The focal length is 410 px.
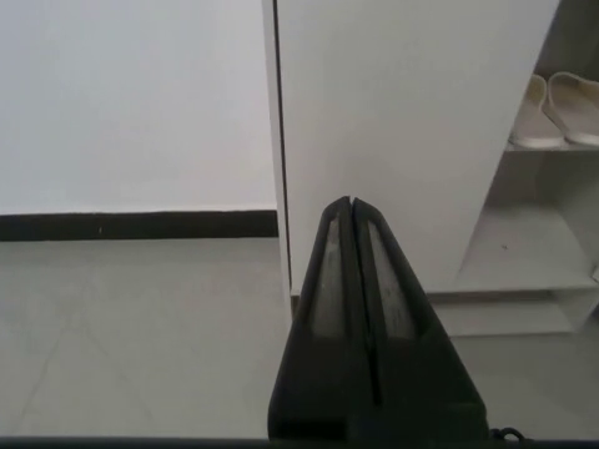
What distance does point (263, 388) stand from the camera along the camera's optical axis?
580mm

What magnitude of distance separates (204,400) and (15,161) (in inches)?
19.21

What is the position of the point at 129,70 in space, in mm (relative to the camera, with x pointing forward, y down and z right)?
(582, -215, -237)

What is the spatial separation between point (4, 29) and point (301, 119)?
45.8cm

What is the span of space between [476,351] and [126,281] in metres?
0.588

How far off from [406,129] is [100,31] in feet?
1.417

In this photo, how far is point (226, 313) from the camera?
0.670 m

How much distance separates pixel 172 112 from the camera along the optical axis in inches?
24.55

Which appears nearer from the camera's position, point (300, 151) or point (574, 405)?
point (300, 151)

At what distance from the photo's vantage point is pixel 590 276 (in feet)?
1.813

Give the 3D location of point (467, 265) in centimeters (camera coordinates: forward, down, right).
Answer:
(57.8, 5.8, 24.2)

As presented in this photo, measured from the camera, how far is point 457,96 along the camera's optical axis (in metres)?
0.358

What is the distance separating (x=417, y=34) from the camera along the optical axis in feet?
1.050

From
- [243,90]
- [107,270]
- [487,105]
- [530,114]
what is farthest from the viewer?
[107,270]

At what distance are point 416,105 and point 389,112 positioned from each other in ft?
0.079

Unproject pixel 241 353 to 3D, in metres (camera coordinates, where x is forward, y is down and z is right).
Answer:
(0.621, 0.195, -0.087)

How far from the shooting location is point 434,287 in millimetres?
543

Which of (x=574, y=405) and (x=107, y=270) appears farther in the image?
(x=107, y=270)

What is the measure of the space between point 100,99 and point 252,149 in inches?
9.06

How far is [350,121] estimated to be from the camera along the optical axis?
368 mm

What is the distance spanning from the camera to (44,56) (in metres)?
0.572

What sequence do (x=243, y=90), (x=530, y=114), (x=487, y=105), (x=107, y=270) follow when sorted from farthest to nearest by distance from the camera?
(x=107, y=270), (x=243, y=90), (x=530, y=114), (x=487, y=105)
